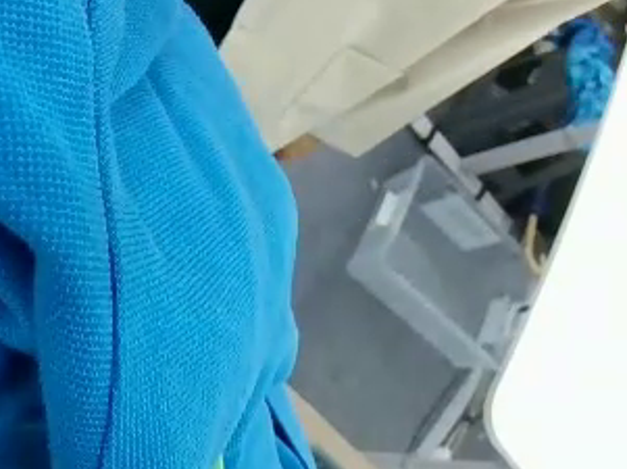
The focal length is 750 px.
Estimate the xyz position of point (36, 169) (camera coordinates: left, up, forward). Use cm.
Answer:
(3.3, 0.8, 8.6)

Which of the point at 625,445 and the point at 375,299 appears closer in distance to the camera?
the point at 625,445

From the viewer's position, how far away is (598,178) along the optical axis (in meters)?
1.16

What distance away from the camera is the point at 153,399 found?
0.10 meters

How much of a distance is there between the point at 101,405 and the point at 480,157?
2.19 meters

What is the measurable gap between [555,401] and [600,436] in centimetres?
13.1

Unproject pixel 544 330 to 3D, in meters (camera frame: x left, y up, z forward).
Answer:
(-0.316, -0.123, 0.997)

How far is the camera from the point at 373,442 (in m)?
1.94

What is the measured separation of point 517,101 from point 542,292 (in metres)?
1.27

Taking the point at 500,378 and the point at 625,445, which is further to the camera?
the point at 625,445

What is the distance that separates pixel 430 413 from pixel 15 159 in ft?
6.81

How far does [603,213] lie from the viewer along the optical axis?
1148mm

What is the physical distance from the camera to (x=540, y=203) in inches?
88.33

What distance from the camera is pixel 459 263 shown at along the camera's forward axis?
7.130ft

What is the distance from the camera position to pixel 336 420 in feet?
6.15

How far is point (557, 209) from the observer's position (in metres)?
2.23

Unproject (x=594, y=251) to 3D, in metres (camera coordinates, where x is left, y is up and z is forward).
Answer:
(-0.431, -0.019, 1.113)

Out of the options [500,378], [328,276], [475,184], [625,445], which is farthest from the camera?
[475,184]

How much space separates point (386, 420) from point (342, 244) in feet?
1.55

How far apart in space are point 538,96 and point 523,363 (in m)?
1.32

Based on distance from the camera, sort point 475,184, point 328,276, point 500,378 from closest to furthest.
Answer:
point 500,378 < point 328,276 < point 475,184

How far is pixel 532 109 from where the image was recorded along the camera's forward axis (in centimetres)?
212.0
